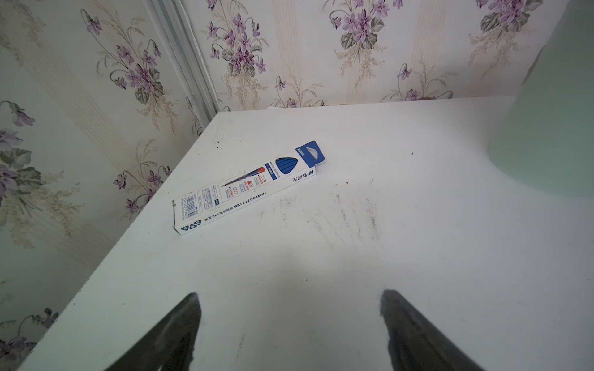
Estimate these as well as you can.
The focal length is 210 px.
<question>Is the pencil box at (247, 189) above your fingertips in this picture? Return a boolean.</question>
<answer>true</answer>
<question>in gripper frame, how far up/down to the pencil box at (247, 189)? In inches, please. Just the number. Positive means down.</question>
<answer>1.5</answer>
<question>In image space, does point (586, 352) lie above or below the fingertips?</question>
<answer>below</answer>
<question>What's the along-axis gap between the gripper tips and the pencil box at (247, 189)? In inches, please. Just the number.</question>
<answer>6.6</answer>
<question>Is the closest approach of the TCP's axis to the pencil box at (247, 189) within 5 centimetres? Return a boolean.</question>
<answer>false</answer>
